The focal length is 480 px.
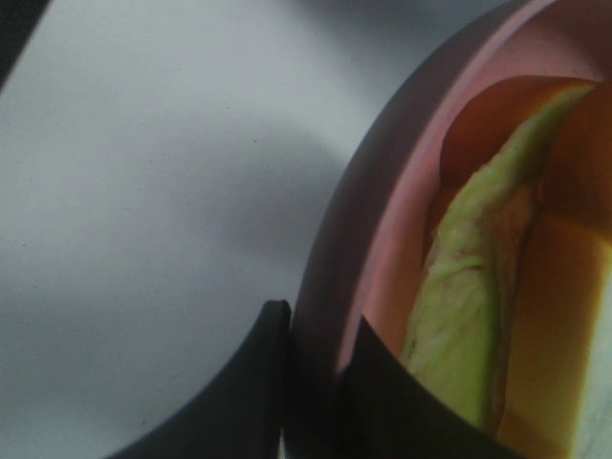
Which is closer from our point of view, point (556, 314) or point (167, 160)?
point (556, 314)

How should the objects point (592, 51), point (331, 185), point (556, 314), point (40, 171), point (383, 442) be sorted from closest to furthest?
point (383, 442), point (556, 314), point (592, 51), point (40, 171), point (331, 185)

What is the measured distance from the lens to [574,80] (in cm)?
12.8

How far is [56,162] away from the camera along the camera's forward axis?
232 millimetres

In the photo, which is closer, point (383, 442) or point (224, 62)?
point (383, 442)

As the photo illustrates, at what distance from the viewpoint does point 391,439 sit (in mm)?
63

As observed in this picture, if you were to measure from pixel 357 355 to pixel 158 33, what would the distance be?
0.216 meters

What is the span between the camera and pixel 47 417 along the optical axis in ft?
0.832

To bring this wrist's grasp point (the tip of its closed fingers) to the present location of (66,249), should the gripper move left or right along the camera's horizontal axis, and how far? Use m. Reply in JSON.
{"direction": "left", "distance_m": 0.121}

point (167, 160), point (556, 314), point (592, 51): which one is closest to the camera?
point (556, 314)

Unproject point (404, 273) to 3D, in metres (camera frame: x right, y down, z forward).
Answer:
(0.026, 0.016, 0.129)

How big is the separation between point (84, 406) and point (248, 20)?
0.235 m

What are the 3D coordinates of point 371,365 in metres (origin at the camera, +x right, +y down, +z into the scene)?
(0.012, 0.027, 0.085)

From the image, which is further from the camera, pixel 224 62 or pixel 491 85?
pixel 224 62

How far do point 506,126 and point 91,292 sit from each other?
22.0cm

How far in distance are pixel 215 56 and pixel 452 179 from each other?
0.607 feet

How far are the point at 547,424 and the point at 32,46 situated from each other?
0.794ft

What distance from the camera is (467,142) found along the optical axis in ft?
0.420

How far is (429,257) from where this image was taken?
0.405 ft

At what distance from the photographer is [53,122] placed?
22.8 cm

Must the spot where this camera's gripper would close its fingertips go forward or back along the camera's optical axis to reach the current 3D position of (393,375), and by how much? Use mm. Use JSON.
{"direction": "back", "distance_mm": 38}

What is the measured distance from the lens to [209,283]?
296 mm

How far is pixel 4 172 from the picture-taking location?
220 millimetres

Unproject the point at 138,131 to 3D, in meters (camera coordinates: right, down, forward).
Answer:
(-0.088, -0.042, 0.252)

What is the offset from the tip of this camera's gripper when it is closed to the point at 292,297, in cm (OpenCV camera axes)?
(-1.0, 2.9, 21.9)

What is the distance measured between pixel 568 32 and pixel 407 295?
8.8 cm

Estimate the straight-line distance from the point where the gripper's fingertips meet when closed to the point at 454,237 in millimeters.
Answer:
45
